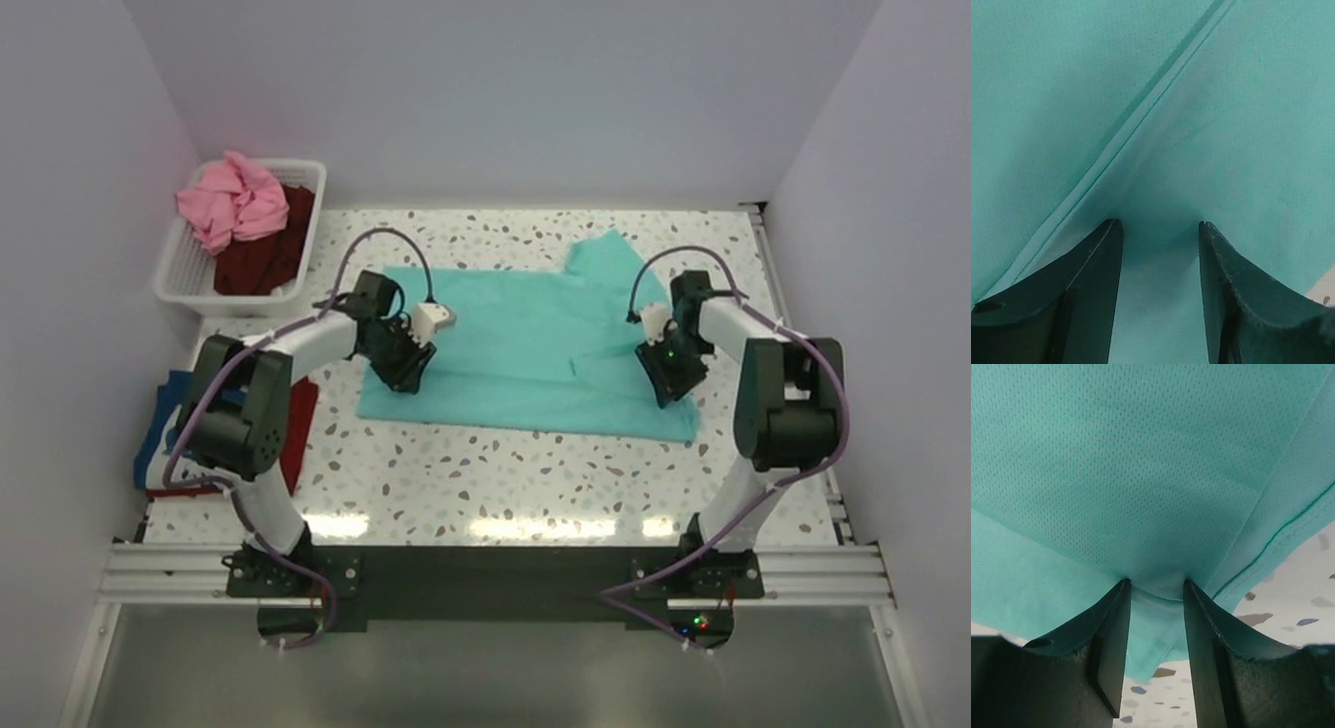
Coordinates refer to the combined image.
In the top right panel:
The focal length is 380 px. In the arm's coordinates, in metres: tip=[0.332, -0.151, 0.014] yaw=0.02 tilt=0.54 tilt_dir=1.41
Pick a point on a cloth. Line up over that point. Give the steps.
Cloth: pixel (1056, 44)
Going straight down, the gripper lands at: (1158, 223)
Offset right in the image ≈ -0.033 m
Offset up in the image ≈ 0.068 m
Image right, in the arm's axes = (cos(yaw), sin(yaw)) = (cos(0.02), sin(0.02)) = (1.000, 0.020)
Image up, in the arm's axes = (-sin(yaw), cos(yaw)) = (-0.020, 1.000)
Move = offset right × image right + offset up × image up = -0.033 × (1.000, 0.020) + 0.068 × (-0.020, 1.000) = (-0.034, 0.067) m
Goal = tip + move = (0.332, -0.151) + (-0.034, 0.067) = (0.298, -0.084) m
Distance to move = √((-0.034)² + 0.067²) = 0.075 m
Lined up before the move (within 0.02 m)? 0.075 ≥ 0.02, so no
